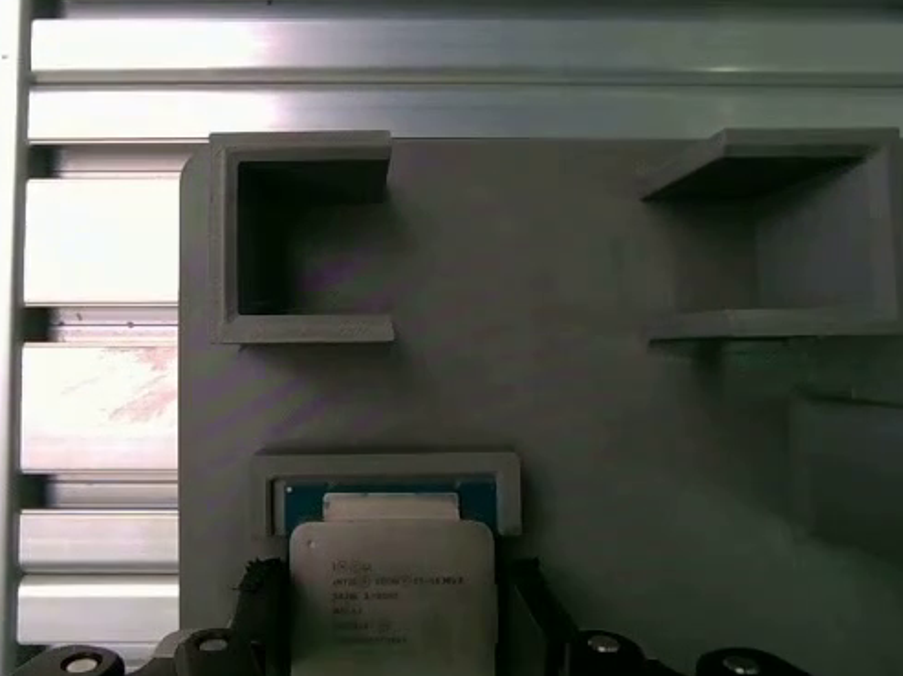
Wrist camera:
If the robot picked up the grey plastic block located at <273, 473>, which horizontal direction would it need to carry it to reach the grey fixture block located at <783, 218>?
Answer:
right
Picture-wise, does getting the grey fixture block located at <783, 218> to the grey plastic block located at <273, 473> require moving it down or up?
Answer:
down
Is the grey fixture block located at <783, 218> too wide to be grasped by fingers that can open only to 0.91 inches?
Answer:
yep
